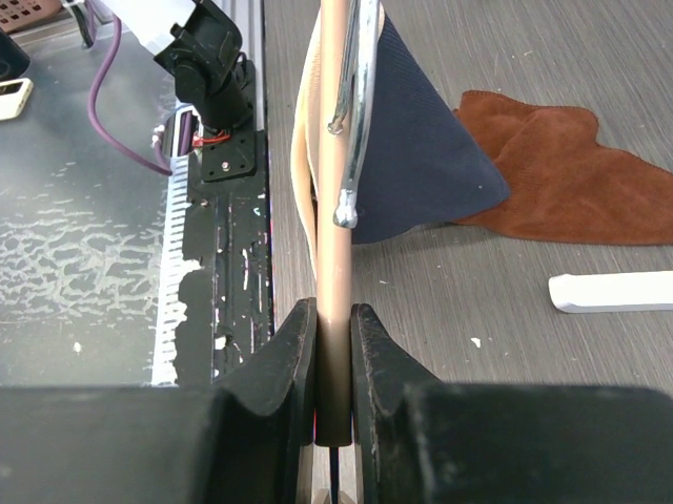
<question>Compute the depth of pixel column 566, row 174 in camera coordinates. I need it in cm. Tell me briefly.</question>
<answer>Pixel column 566, row 174 sits 43.0 centimeters from the camera.</answer>
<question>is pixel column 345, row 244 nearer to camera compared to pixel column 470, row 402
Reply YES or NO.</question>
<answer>NO</answer>
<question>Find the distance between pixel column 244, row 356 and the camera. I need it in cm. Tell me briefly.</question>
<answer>The distance between the lens and pixel column 244, row 356 is 45.3 centimeters.</answer>
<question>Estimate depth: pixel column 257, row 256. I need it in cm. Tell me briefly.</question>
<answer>The camera sees pixel column 257, row 256 at a depth of 50.3 centimeters.</answer>
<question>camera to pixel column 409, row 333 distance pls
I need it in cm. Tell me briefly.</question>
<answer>Pixel column 409, row 333 sits 42.8 centimeters from the camera.</answer>
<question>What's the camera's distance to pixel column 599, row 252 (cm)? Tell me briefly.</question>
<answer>The estimated depth of pixel column 599, row 252 from the camera is 42.3 centimeters.</answer>
